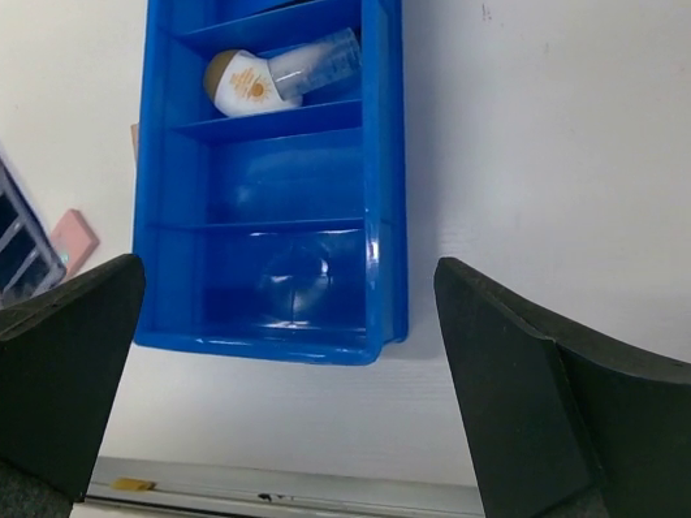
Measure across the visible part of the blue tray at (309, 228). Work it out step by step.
Physical size: about 20.6 cm
Edges: (139, 128), (402, 128)
Apparent size = 402 - 139 = 263 px
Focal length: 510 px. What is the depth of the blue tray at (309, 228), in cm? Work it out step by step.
Depth = focal length * physical size / apparent size = 510 * 20.6 / 263 = 39.9 cm
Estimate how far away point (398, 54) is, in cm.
40.1
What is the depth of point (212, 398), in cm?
43.7
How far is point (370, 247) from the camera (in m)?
0.309
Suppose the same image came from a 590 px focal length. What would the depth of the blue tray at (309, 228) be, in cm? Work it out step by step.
Depth = focal length * physical size / apparent size = 590 * 20.6 / 263 = 46.2 cm
